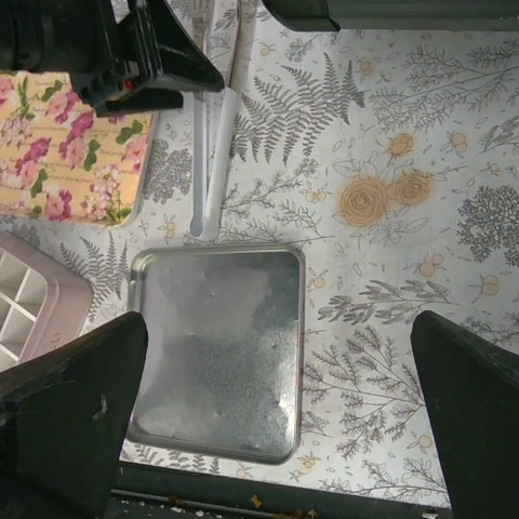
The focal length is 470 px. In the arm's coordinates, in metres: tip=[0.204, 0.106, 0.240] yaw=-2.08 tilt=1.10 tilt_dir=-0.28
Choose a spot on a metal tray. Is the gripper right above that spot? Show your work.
Metal tray: pixel (217, 297)
Where the gripper would land: (408, 336)
Gap right in the picture: about -0.171 m
Gap up in the picture: about 0.038 m
Picture right, in the arm's axes = (cos(yaw), sin(yaw)) = (cos(-2.08), sin(-2.08)) = (-0.487, -0.873)
Picture up, in the arm's axes = (-sin(yaw), cos(yaw)) = (0.873, -0.487)
Move = gap right * picture right + gap up * picture up = -0.171 * (-0.487, -0.873) + 0.038 * (0.873, -0.487) = (0.116, 0.131) m
New position = tip + move = (0.204, 0.106) + (0.116, 0.131) = (0.320, 0.237) m
Distance to move = sqrt(0.116^2 + 0.131^2) = 0.175 m
Lined up (within 0.02 m)? 0.175 >= 0.02, so no
